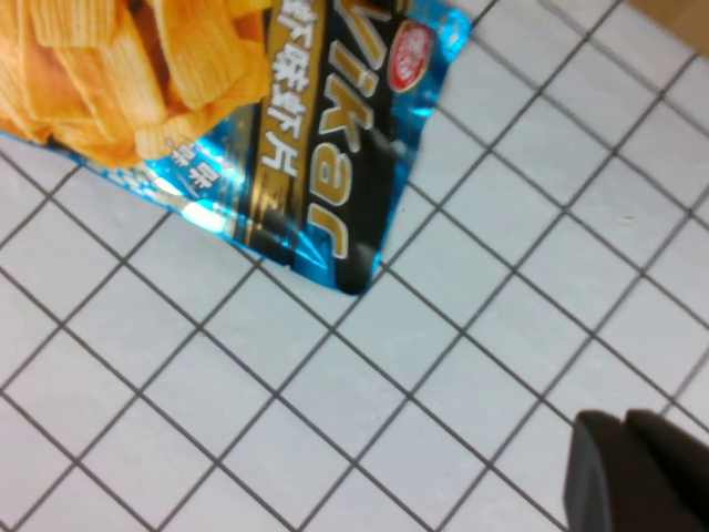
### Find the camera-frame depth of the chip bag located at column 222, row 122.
I'd say 31.0 cm.

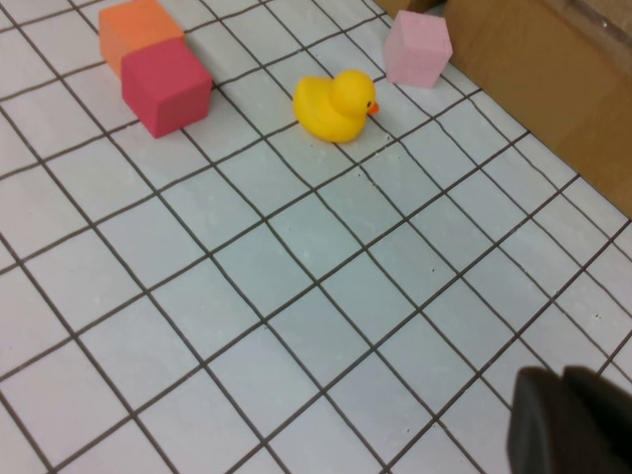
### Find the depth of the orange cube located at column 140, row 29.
I'd say 35.6 cm.

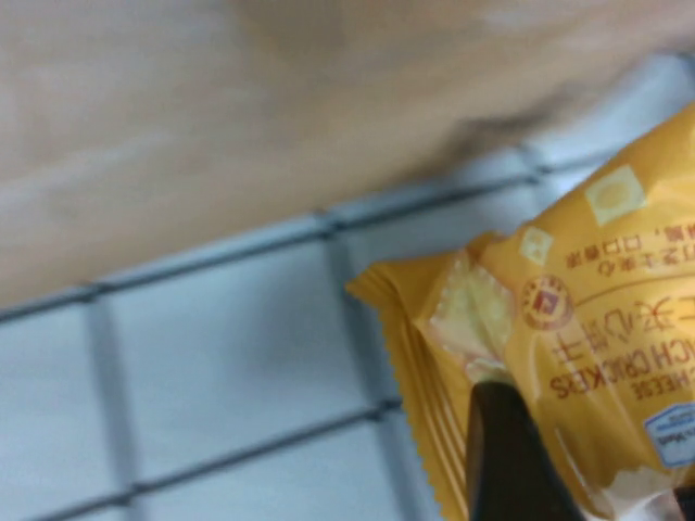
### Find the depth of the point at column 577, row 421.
I'd say 10.4 cm.

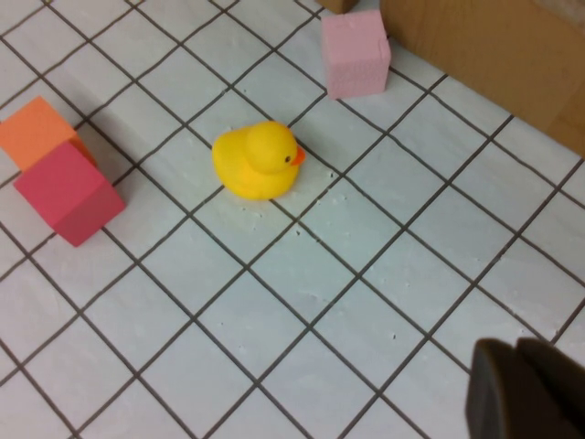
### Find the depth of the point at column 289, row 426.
I'd say 27.6 cm.

